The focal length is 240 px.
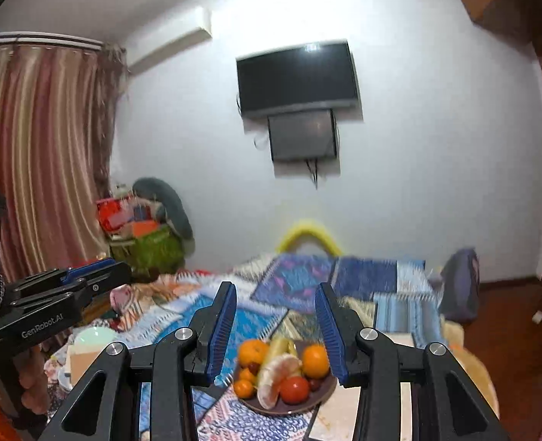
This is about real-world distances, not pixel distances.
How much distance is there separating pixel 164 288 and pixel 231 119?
1130mm

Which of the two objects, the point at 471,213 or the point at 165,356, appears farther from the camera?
the point at 471,213

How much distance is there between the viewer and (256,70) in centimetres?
127.7

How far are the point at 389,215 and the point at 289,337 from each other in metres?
1.12

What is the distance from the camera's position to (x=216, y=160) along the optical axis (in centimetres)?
158.8

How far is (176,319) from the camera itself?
52.9cm

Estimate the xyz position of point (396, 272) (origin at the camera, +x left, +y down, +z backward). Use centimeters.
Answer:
(-37.7, 15.2, -63.1)

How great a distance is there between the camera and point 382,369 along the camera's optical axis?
2.28 inches

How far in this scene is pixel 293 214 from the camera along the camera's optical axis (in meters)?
1.52

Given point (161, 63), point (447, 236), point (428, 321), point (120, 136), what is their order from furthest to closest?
point (120, 136) > point (161, 63) > point (447, 236) > point (428, 321)

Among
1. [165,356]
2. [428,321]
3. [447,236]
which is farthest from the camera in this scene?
[447,236]

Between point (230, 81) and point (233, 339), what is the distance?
1551 mm

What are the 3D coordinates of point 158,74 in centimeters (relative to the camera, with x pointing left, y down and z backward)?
(94.4, -123.8, -155.4)

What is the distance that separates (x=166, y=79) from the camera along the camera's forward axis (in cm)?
154.6

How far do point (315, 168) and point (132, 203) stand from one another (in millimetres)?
1377

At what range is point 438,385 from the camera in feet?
0.15

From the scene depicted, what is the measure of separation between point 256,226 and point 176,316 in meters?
1.10

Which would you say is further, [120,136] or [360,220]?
[120,136]

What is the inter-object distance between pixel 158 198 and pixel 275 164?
2.929 ft

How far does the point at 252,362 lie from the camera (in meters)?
0.37

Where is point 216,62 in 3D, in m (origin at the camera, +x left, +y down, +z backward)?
(0.395, -1.142, -1.404)

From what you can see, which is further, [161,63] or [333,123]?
[161,63]

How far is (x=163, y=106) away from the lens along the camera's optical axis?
160.9cm
